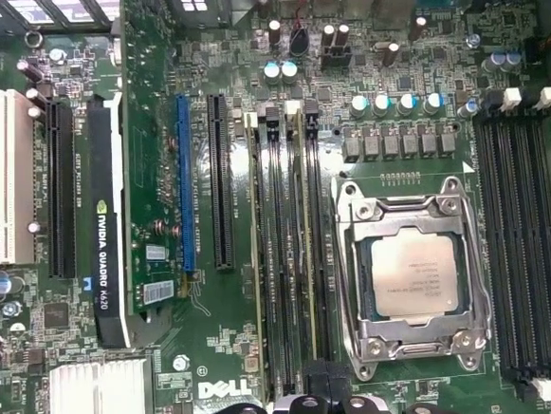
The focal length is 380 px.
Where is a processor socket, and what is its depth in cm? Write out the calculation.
Pixel: (410, 272)
Endpoints: (410, 228), (418, 315)
Apparent span = √((418 − 410)² + (315 − 228)²) = 87 px
True span ≈ 4.4 cm
Distance = focal length × true span ÷ apparent span = 380 × 4.4 ÷ 87 = 19.2 cm
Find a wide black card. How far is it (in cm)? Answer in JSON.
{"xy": [106, 236], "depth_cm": 12.5}
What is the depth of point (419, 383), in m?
0.193
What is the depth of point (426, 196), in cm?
19.7
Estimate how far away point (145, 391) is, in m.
0.179
